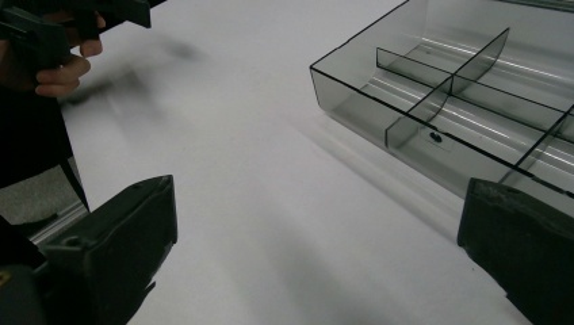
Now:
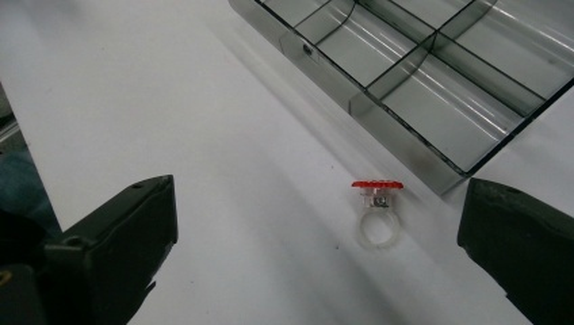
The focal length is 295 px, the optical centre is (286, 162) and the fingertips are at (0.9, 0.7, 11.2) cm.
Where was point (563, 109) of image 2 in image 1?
out of view
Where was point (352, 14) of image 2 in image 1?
[445, 105]
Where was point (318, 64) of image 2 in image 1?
[450, 151]
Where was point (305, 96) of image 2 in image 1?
[416, 189]
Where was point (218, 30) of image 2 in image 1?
[303, 127]
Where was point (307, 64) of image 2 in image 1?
[432, 153]
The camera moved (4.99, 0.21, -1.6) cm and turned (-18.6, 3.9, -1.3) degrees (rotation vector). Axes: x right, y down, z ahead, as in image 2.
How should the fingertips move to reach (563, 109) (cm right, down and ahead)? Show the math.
Match in image 1: out of view, so can't triangulate
Depth by eye ~ 14.9 cm
Right of the camera = (x - centre x) * depth / focal length = (563 - 286) * 14.9 / 295 = 14.0 cm
Down from the camera = (y - centre y) * depth / focal length = (109 - 162) * 14.9 / 295 = -2.7 cm
Offset = (right, down, depth) - fingertips = (14.0, -2.7, 14.9) - (0.9, 0.7, 11.2) = (13.1, -3.4, 3.7) cm
Would closing now pinch that exact spot? no
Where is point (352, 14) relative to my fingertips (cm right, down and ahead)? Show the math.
Match in image 1: (445, 105)
Lens distortion: small
Without the rotation = (445, 105) rotated by (18.6, -3.9, 1.3) degrees = (440, 3)
Parallax in x = 440 - 352 = 88 px
Pixels from centre = 440 - 286 = 154 px
Depth = (focal length * move right - pixels from centre * move ahead) / parallax = (295 * 4.99 - 154 * (-1.6)) / 88 = (1472.05 - (-246.4)) / 88 = 1718.45 / 88 = 19.5 cm
Right of the camera = (x - centre x) * depth / focal length = (352 - 286) * 19.5 / 295 = 4.4 cm
Down from the camera = (y - centre y) * depth / focal length = (14 - 162) * 19.5 / 295 = -9.8 cm
Offset = (right, down, depth) - fingertips = (4.4, -9.8, 19.5) - (0.9, 0.7, 11.2) = (3.5, -10.5, 8.3) cm
Would closing now pinch that exact spot? no
